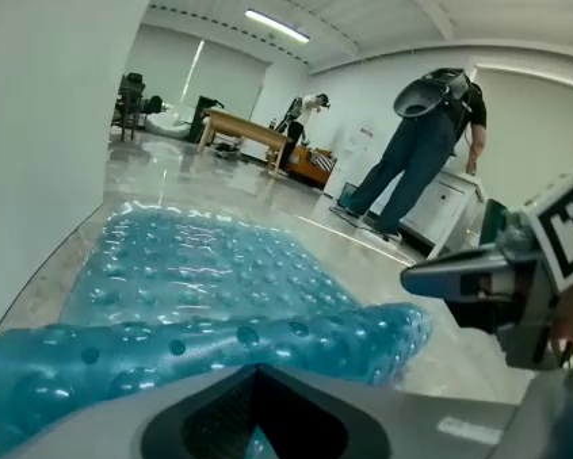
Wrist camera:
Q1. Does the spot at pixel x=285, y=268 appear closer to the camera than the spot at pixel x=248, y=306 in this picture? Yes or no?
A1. No

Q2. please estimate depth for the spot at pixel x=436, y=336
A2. 14.2 inches

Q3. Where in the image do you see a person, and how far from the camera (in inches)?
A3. x=427, y=146, 50.1 inches

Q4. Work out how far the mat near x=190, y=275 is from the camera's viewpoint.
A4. 9.0 inches

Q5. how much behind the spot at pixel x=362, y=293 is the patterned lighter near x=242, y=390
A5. Not in frame

